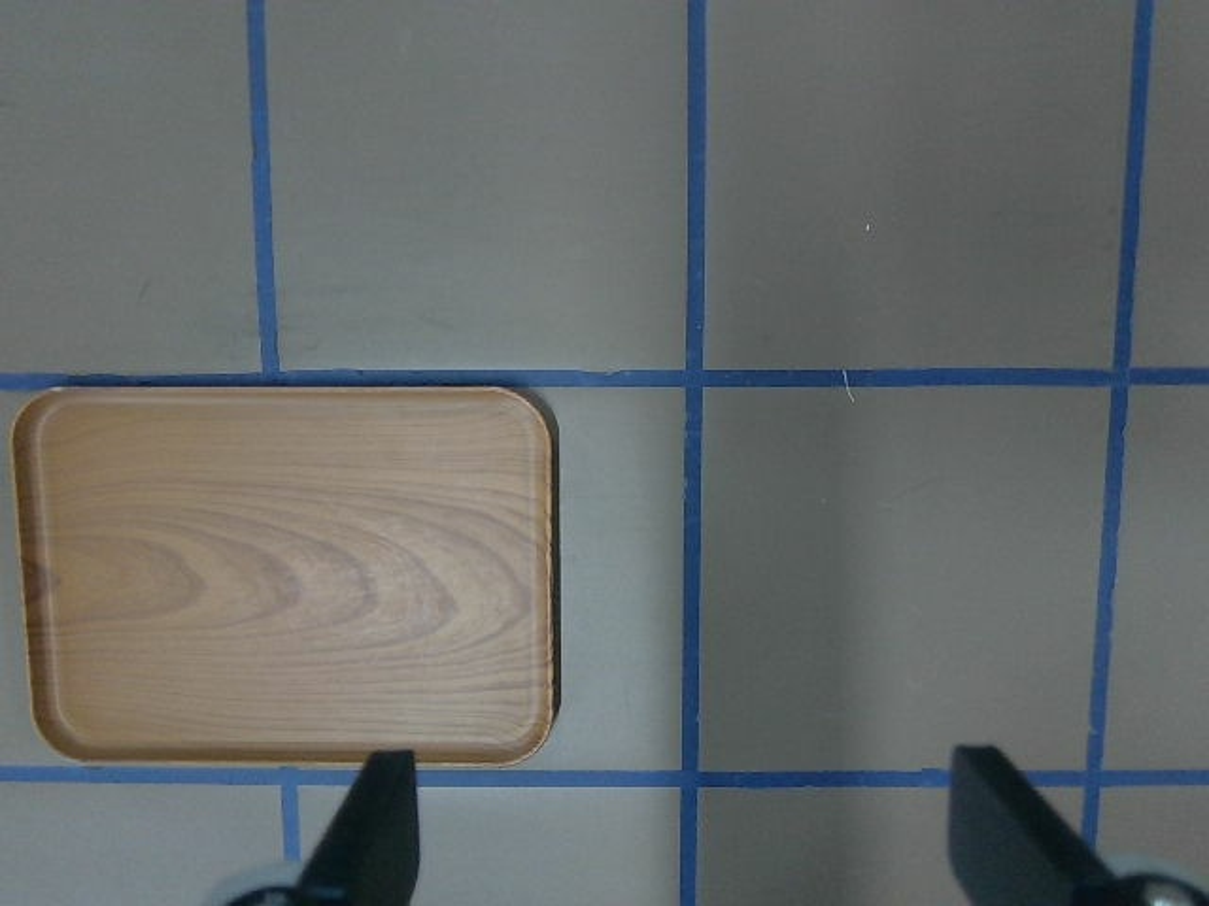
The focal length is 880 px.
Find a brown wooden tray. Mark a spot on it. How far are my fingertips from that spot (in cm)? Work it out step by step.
Where the fingertips would meet: pixel (677, 770), depth ≈ 16.0 cm
Brown wooden tray: pixel (291, 574), depth ≈ 51.3 cm
Forward = object depth - fingertip depth = 51.3 - 16.0 = 35.3 cm
Right of the fingertips ≈ -19.8 cm
Down from the fingertips ≈ 1.2 cm
Straight-line distance = √(forward² + right² + down²) = √(35.3² + (-19.8)² + 1.2²) = 40.5 cm
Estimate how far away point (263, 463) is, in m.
0.51
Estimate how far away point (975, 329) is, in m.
0.49
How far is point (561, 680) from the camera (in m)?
0.52
